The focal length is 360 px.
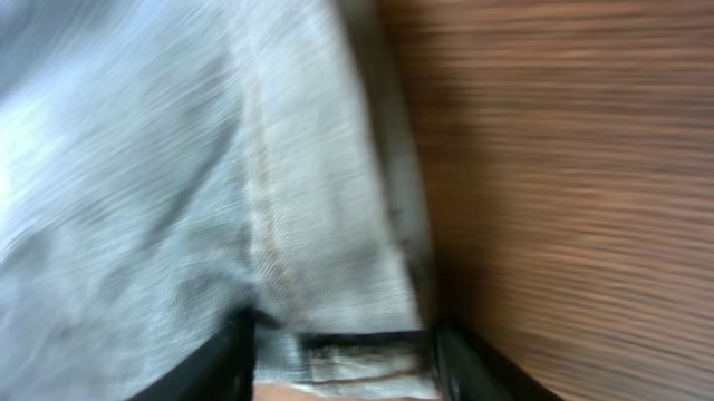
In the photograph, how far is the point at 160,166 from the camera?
125 millimetres

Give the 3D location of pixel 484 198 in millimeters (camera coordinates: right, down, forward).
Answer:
(31, 0, 87)

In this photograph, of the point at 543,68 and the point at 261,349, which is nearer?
the point at 543,68

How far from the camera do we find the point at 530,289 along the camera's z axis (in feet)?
0.283

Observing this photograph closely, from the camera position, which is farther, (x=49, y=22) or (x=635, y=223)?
(x=49, y=22)

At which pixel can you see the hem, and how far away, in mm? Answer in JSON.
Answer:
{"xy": [318, 189], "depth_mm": 99}

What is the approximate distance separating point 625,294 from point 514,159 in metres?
0.038

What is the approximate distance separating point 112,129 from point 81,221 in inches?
1.70

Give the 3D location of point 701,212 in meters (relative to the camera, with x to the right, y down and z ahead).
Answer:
(0.069, 0.003, 0.071)

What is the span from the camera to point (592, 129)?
7.5 centimetres

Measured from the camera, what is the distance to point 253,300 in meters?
0.114

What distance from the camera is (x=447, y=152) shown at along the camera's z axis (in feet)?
0.290

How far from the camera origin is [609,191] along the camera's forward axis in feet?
0.250

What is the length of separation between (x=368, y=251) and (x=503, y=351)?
0.140 ft

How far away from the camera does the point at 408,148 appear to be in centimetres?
9.2

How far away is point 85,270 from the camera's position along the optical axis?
0.150 meters

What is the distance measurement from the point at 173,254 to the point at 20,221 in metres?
0.093

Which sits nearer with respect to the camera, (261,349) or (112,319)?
(261,349)
